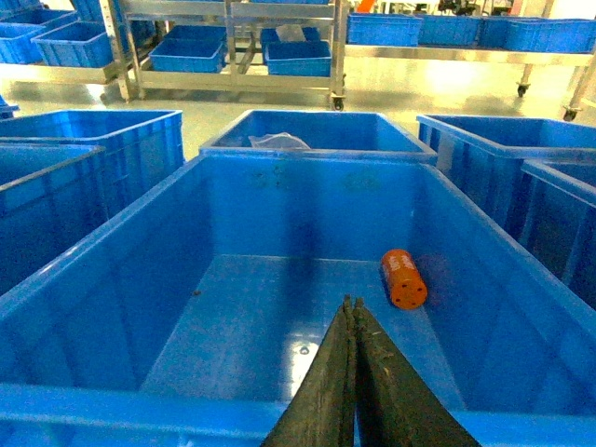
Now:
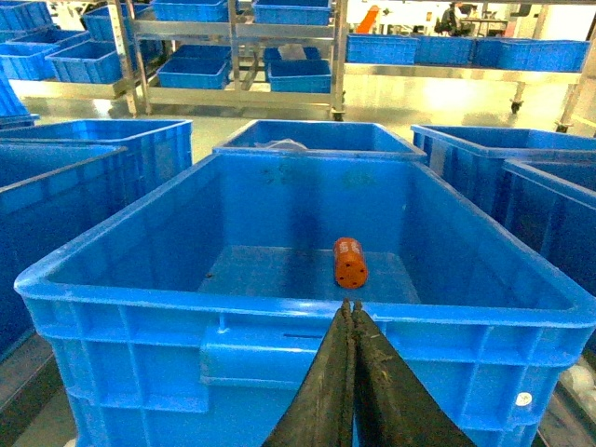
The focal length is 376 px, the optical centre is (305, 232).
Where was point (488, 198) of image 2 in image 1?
[503, 203]
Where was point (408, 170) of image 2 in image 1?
[416, 173]
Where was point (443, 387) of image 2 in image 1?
out of view
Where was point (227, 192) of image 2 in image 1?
[216, 197]
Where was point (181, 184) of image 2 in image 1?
[158, 199]
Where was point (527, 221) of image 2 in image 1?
[549, 230]
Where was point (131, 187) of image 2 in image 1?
[113, 189]
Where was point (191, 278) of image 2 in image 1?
[174, 301]
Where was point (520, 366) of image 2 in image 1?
out of view
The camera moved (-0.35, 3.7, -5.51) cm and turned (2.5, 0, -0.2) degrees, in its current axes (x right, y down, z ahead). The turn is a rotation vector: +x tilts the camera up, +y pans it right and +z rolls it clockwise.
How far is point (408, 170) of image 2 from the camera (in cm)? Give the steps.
In image 1: (416, 173)
Lens distortion: small
Corrected for the turn = (416, 173) rotated by (-2.5, 0, 0.2) degrees = (416, 190)
Disparity in y = 190 - 170 = 20 px
Pixels from centre = 190 - 232 = -42 px
Depth = (focal length * move down - pixels from centre * move ahead) / disparity = (376 * 3.7 - (-42) * (-5.51)) / 20 = (1391.2 - 231.42) / 20 = 1159.78 / 20 = 58.0 cm
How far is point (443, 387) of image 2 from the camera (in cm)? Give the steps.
In image 1: out of view, so can't triangulate
Depth: about 21.3 cm
